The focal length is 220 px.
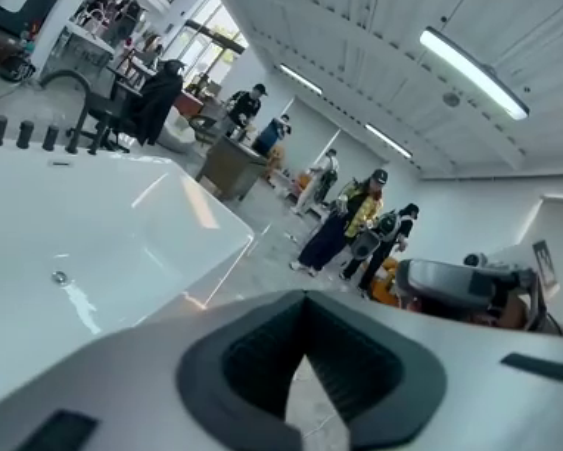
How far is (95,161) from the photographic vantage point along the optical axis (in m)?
0.747

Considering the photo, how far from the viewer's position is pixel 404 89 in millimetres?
2636

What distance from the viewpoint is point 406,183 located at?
4185mm

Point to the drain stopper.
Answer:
(61, 277)

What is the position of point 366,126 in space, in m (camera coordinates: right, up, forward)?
(1.695, 1.964, 3.960)

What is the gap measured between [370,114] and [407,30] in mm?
2421

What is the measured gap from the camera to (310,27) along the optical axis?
103.35 inches

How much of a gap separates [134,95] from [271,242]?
2.059 meters

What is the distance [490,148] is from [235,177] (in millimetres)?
3671

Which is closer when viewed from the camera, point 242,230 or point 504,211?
point 242,230

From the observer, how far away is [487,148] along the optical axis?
2412 mm

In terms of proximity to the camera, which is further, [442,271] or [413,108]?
[413,108]

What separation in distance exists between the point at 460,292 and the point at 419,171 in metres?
5.065

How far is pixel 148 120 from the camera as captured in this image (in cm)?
162.6

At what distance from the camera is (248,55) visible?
3.881 meters

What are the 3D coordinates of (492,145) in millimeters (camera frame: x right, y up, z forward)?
(2650, 900, 1976)

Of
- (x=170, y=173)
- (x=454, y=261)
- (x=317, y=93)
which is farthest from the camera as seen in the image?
(x=317, y=93)

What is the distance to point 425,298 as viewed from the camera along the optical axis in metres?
0.152
